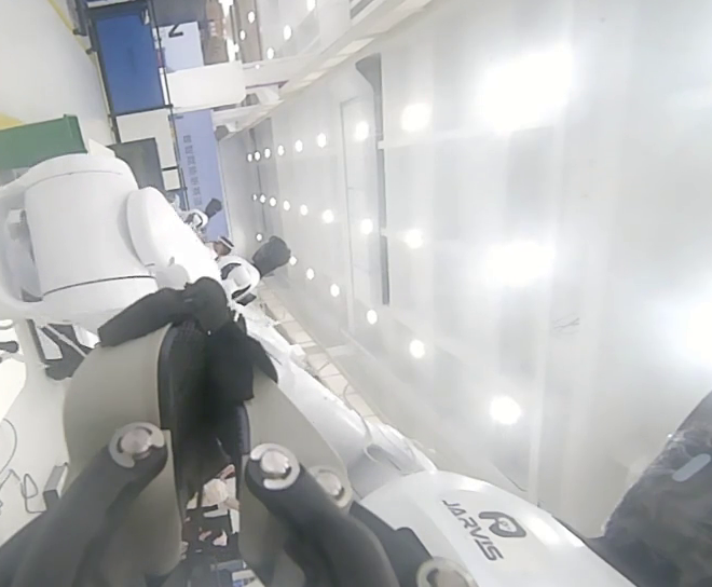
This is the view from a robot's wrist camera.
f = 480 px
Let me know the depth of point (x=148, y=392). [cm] 9.9cm.
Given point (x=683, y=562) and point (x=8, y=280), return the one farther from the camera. Point (x=683, y=562).
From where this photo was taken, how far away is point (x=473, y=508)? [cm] 45.3cm.
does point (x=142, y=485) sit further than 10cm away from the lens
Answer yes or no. No.
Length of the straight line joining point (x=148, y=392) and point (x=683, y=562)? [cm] 54.0cm.
